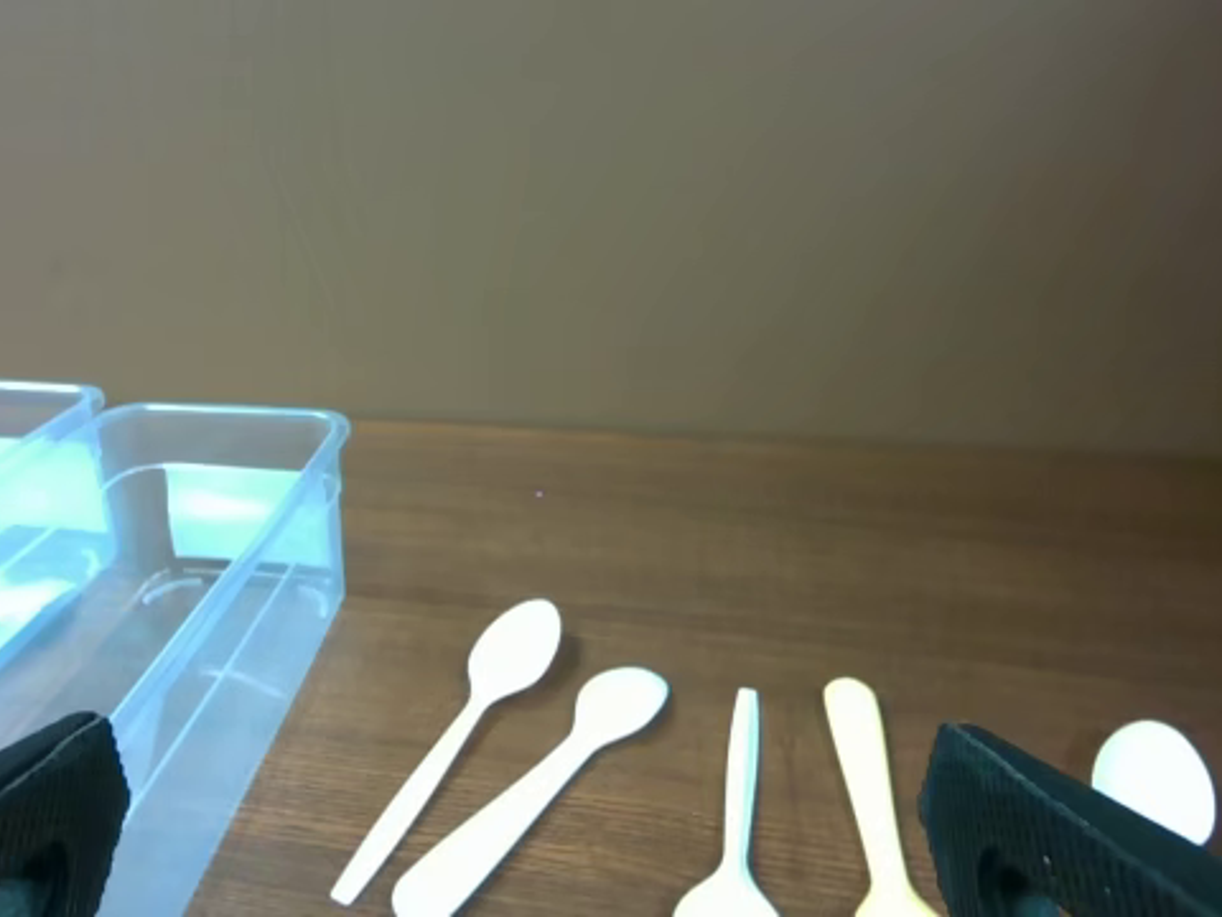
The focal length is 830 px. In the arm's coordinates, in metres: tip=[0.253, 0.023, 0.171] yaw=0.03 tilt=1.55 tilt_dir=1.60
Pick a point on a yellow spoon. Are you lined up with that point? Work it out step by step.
Yellow spoon: pixel (866, 790)
Spot straight below the gripper: below the picture
Offset right in the picture ≈ 0.134 m
Offset up in the picture ≈ 0.162 m
Picture right, in the arm's axes = (cos(yaw), sin(yaw)) = (cos(0.03), sin(0.03)) = (1.000, 0.030)
Picture up, in the arm's axes = (-sin(yaw), cos(yaw)) = (-0.030, 1.000)
Move = offset right × picture right + offset up × picture up = 0.134 × (1.000, 0.030) + 0.162 × (-0.030, 1.000) = (0.129, 0.166) m
Target = tip + move = (0.253, 0.023) + (0.129, 0.166) = (0.382, 0.189) m
Distance to move = √(0.129² + 0.166²) = 0.210 m
Lined up (within 0.02 m)? 0.210 ≥ 0.02, so no
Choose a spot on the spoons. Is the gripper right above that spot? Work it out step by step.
Spoons: pixel (515, 650)
Spot straight below the gripper: below the picture
Offset right in the picture ≈ -0.005 m
Offset up in the picture ≈ 0.234 m
Picture right, in the arm's axes = (cos(yaw), sin(yaw)) = (cos(0.03), sin(0.03)) = (1.000, 0.030)
Picture up, in the arm's axes = (-sin(yaw), cos(yaw)) = (-0.030, 1.000)
Move = offset right × picture right + offset up × picture up = -0.005 × (1.000, 0.030) + 0.234 × (-0.030, 1.000) = (-0.012, 0.234) m
Target = tip + move = (0.253, 0.023) + (-0.012, 0.234) = (0.241, 0.257) m
Distance to move = √((-0.012)² + 0.234²) = 0.234 m
Lined up (within 0.02 m)? 0.234 ≥ 0.02, so no
